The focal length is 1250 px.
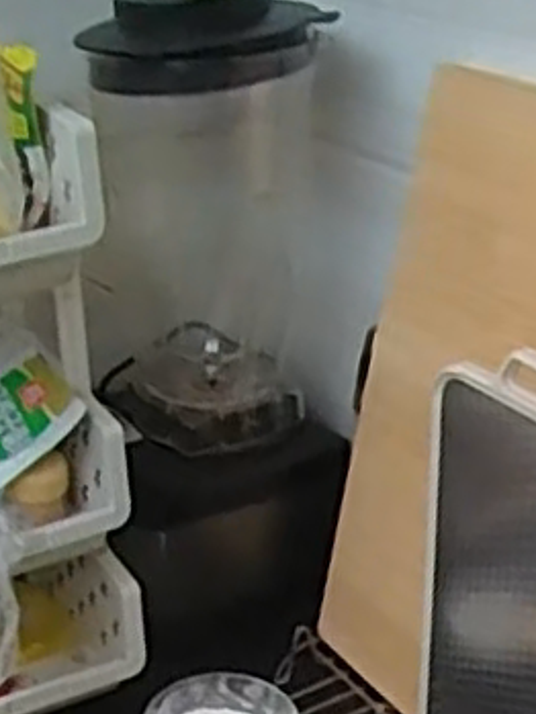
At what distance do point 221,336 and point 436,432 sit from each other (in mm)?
342

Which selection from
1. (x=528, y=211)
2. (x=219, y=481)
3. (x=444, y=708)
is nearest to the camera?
(x=528, y=211)

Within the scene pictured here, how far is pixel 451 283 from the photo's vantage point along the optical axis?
946 millimetres

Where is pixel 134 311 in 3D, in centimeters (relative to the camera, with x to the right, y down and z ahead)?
(-12.7, -4.2, 118.1)

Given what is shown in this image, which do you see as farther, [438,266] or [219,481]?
[219,481]

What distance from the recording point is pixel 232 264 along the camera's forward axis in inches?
44.06

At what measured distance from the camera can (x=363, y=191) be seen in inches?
43.41

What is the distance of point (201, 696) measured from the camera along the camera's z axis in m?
1.013

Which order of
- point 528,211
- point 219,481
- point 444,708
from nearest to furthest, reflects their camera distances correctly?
point 528,211 → point 444,708 → point 219,481

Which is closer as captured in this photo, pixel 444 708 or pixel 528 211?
pixel 528 211

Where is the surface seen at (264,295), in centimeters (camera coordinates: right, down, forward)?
(-0.3, -5.4, 112.2)

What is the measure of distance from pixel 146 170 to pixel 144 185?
1.3 centimetres

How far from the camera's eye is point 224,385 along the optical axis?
1.142m

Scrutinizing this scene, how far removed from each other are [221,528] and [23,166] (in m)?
0.393

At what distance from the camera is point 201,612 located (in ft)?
3.674

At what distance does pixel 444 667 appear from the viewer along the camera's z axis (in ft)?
3.255

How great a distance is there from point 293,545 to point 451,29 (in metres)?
0.472

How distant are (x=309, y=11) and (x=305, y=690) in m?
0.570

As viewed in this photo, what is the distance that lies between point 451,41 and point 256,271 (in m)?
0.251

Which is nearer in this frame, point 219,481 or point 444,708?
point 444,708

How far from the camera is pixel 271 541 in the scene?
1.151 metres

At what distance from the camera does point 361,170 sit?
43.15 inches

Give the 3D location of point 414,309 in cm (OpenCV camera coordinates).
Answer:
(11.3, -3.5, 98.4)
